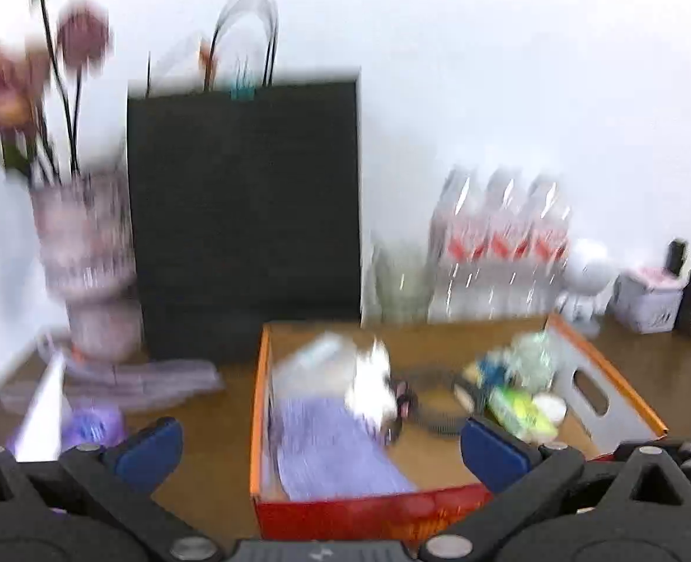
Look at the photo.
Camera distance of point <525, 498>, in cm?
7.0
Would you say point <306, 254> sits under 30 cm away from the camera? Yes or no?
no
Point <84, 130> and point <94, 51>: which of them is farther from the lens?
point <84, 130>
Where along the depth axis is point <200, 21>, counting from the camera, in cm?
46.0
